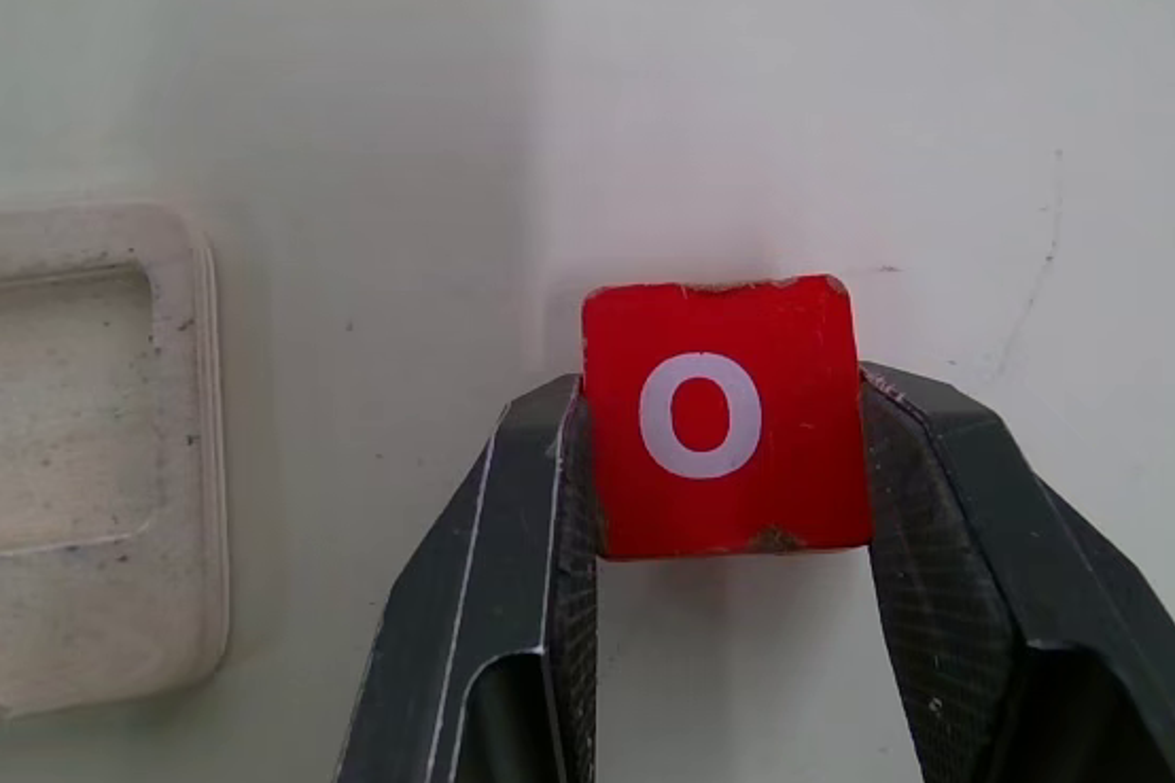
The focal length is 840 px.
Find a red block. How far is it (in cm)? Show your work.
Pixel: (724, 416)
Opposite edges: (717, 289), (731, 551)
Apparent size = √((731 − 717)² + (551 − 289)²) = 262 px
Actual size ≈ 3.1 cm
Depth = focal length × actual size / apparent size = 840 × 3.1 / 262 = 9.9 cm
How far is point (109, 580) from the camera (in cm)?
9.0
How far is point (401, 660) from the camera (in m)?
0.060
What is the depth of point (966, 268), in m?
0.105
